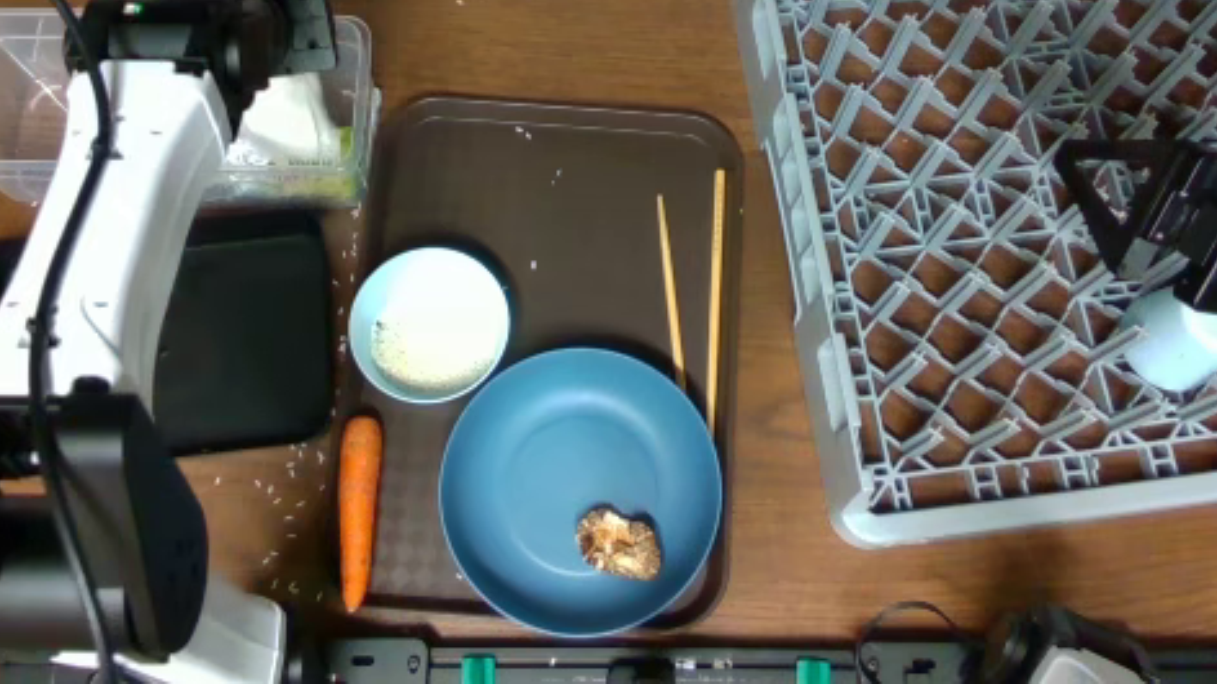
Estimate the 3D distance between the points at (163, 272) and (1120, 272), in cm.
42.6
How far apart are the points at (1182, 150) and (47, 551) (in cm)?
49.7
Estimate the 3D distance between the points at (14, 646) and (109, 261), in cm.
15.3
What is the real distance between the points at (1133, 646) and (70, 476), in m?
0.61
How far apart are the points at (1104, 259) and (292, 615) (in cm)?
50.0
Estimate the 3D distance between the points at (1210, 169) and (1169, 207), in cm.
2.4
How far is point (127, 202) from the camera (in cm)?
49.7
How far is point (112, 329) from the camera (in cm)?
45.9
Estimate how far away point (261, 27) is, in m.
0.61
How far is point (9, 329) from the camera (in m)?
0.46
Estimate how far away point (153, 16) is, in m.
0.57
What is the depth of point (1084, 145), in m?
0.57
